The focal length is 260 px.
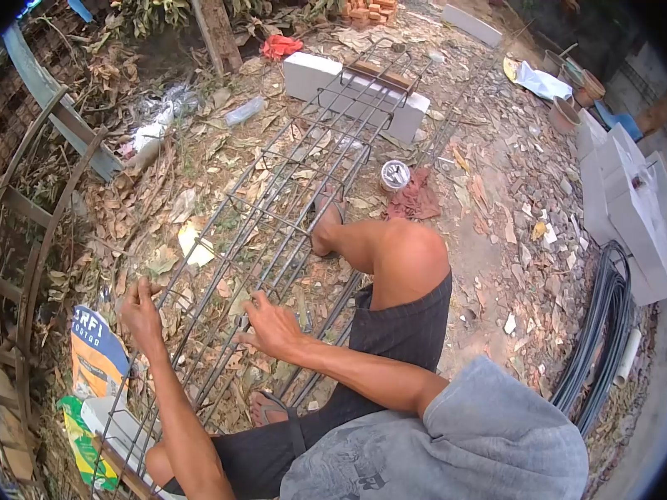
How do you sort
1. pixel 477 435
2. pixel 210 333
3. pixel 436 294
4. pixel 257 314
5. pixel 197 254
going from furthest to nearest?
1. pixel 197 254
2. pixel 210 333
3. pixel 257 314
4. pixel 436 294
5. pixel 477 435

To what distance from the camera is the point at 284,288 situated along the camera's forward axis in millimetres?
774

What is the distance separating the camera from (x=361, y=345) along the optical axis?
16.81 inches

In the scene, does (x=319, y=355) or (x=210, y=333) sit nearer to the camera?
(x=319, y=355)

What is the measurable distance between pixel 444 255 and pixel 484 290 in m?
0.59

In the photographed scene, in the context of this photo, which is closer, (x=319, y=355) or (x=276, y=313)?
(x=319, y=355)

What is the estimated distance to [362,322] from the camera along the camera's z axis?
416 mm

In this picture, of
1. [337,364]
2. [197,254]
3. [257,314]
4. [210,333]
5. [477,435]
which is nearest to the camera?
[477,435]

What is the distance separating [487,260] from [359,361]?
2.300 feet

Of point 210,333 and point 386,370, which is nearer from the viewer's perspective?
point 386,370

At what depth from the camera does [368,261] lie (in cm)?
45.8

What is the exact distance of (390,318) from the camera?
0.37 m

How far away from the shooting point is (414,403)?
0.33 m

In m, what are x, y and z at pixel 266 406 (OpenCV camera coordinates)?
(-0.190, 0.446, 0.613)

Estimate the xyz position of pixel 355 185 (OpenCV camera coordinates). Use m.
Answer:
(0.078, -0.221, 0.864)

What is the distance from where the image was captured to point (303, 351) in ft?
1.35

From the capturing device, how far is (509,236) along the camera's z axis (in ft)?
2.82

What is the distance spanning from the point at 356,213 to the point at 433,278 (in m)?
0.54

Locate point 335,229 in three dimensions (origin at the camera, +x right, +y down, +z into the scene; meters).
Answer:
(0.004, -0.053, 0.652)

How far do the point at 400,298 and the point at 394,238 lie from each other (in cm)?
8.9

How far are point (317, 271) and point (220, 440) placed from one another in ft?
1.82

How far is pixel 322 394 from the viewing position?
68.0 centimetres

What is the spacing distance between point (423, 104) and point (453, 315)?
0.73 metres
